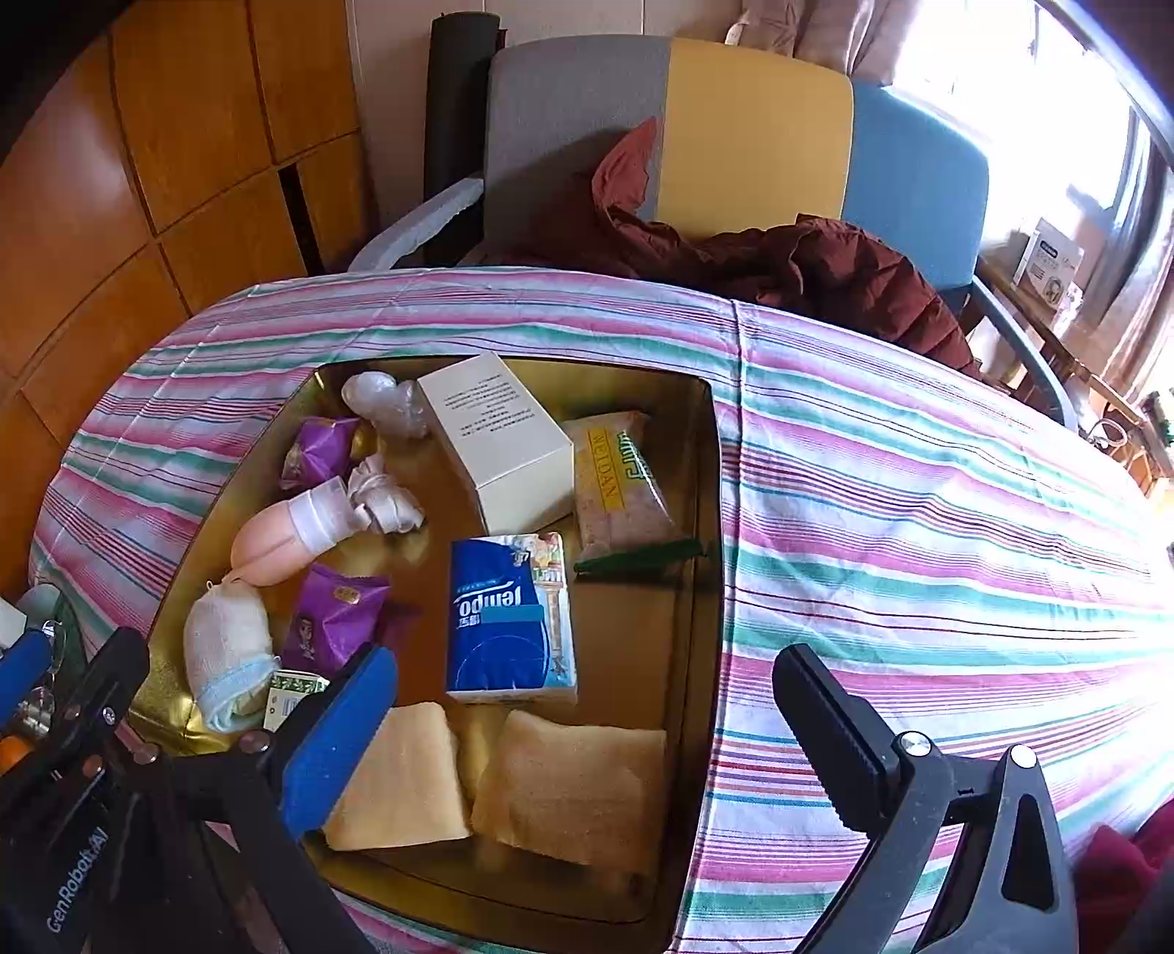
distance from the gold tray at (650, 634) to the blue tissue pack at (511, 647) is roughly 7.4 cm
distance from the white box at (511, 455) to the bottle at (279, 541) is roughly 13.5 cm
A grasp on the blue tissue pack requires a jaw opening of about 5.1 cm.
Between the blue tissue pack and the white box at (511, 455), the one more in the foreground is the blue tissue pack.
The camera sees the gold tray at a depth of 21.4 cm.
